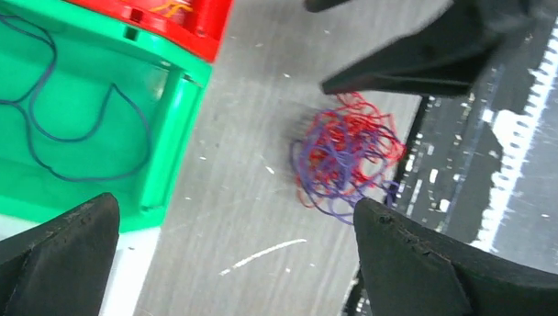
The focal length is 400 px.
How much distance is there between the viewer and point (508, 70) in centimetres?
39.7

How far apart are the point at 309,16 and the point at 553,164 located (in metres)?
0.308

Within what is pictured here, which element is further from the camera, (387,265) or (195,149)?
(195,149)

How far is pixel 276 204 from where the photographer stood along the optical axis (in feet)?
1.127

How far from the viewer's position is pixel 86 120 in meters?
0.278

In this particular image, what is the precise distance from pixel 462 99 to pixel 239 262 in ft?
0.834

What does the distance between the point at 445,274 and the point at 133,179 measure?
0.242 meters

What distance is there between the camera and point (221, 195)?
0.326m

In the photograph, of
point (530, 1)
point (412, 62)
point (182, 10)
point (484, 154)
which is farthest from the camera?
point (484, 154)

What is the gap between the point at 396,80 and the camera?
0.225 meters

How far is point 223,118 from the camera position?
1.033 feet

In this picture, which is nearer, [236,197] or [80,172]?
[80,172]

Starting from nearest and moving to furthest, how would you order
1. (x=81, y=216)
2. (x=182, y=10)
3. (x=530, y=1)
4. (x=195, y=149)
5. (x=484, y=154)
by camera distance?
1. (x=81, y=216)
2. (x=530, y=1)
3. (x=182, y=10)
4. (x=195, y=149)
5. (x=484, y=154)

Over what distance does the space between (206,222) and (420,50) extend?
0.706 feet

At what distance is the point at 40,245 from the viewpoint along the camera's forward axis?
0.291 feet

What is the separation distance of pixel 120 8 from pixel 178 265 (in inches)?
8.18

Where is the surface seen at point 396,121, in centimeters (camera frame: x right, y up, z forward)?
(10.4, 3.3, 36.7)

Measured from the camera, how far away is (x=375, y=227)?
4.99 inches

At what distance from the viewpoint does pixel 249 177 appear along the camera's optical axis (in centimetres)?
33.1

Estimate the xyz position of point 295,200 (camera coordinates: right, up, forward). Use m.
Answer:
(0.014, -0.037, 0.349)

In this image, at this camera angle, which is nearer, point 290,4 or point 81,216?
point 81,216

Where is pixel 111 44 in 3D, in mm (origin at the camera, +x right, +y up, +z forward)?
(-116, 78, 263)

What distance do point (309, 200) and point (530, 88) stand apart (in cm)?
24.8
